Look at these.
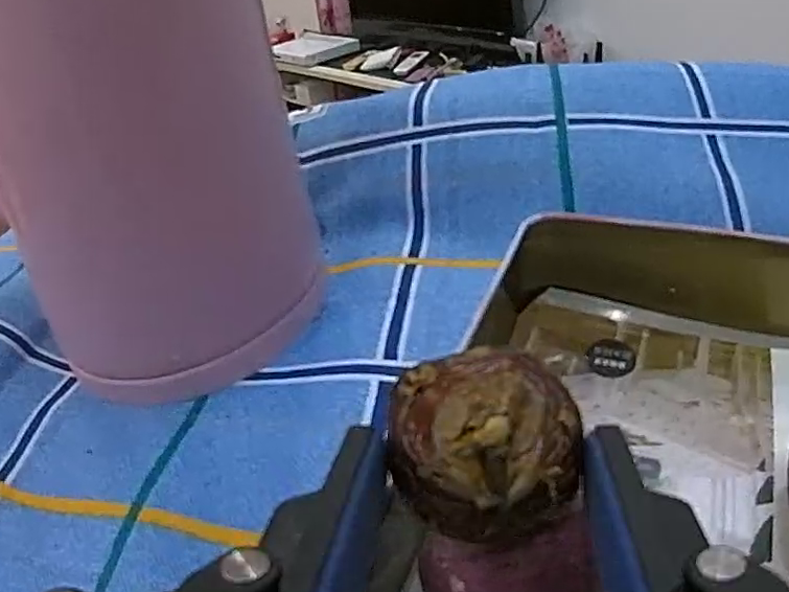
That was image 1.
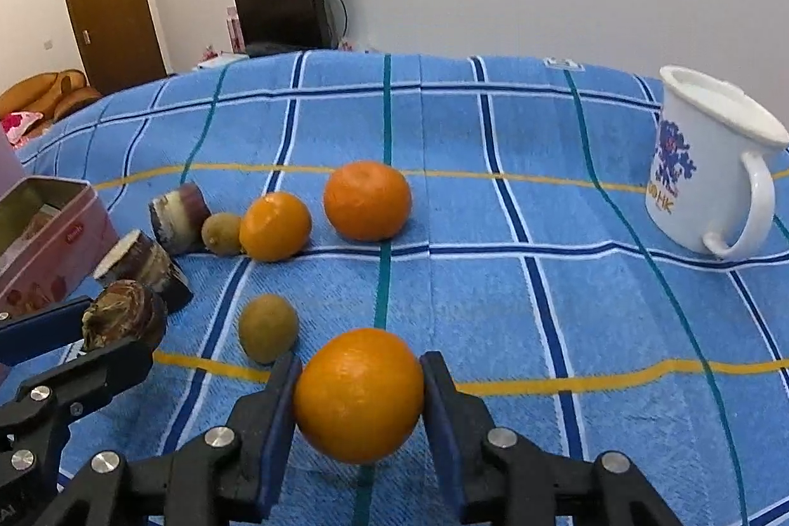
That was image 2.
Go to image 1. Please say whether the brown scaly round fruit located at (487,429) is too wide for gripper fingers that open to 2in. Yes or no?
no

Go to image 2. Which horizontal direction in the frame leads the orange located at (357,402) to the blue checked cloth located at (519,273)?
right

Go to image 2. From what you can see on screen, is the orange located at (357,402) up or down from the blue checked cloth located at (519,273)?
down

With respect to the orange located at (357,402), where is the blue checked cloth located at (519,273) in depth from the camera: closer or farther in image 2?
farther

